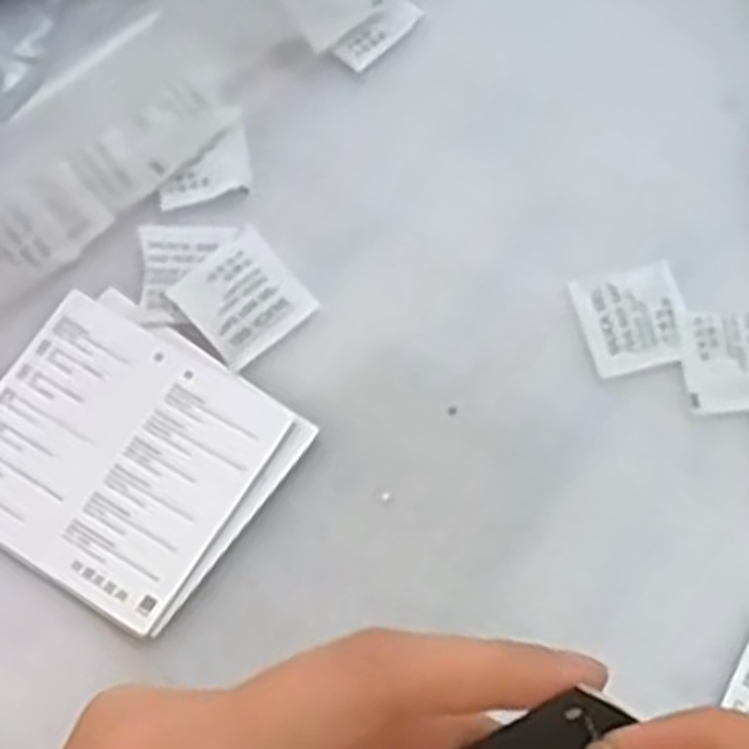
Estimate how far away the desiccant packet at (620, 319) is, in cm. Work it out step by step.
Edges: (582, 335), (686, 308)
Real span ≈ 3.9 cm
Span in the image = sqrt((686 - 582)^2 + (335 - 308)^2) = 107 px
Focal length ≈ 1210 px
Distance = focal length * real span / span in the image = 1210 * 3.9 / 107 = 44.1 cm
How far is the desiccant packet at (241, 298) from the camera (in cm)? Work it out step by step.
Edges: (204, 258), (278, 342)
Real span ≈ 4.1 cm
Span in the image = sqrt((278 - 204)^2 + (342 - 258)^2) = 112 px
Distance = focal length * real span / span in the image = 1210 * 4.1 / 112 = 44.3 cm
